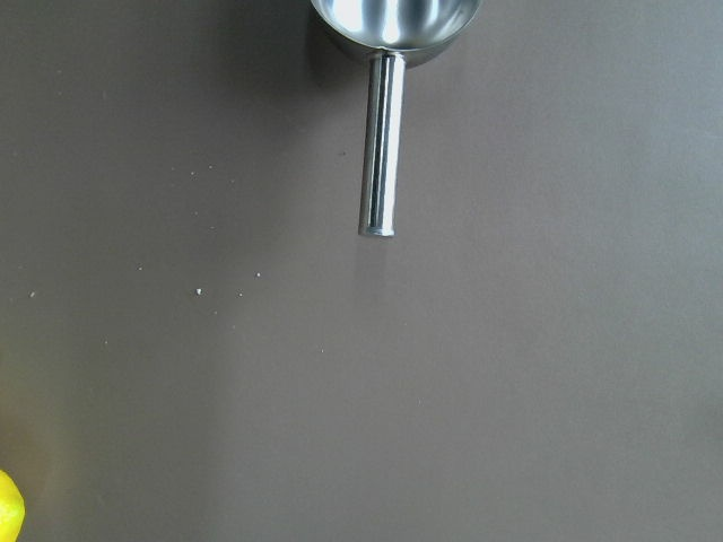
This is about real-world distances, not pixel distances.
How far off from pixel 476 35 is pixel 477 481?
28.2 cm

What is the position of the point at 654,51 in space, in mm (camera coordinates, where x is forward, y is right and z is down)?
(326, 183, -137)

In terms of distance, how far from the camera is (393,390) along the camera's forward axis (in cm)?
33.3

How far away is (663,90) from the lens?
328mm

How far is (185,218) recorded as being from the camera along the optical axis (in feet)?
1.034

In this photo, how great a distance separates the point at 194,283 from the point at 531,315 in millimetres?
212

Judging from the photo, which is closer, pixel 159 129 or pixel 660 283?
pixel 159 129

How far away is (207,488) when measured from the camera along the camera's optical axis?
0.330m

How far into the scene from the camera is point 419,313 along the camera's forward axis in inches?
12.98

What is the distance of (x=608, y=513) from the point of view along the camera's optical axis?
349mm

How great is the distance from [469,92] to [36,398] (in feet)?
1.064

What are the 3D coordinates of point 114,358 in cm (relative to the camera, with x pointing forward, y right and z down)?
(31.9, -15.2, 5.5)

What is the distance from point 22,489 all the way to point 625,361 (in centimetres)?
39.1

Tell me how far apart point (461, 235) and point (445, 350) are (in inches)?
2.91

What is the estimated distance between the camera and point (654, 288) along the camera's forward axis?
33.8 centimetres

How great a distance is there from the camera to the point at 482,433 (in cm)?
33.9

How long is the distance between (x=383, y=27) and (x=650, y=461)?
1.065 ft

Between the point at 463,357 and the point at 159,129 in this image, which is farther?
the point at 463,357

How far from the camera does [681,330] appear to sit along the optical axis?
342 millimetres

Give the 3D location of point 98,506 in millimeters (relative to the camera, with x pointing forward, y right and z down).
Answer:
(326, -165, 149)
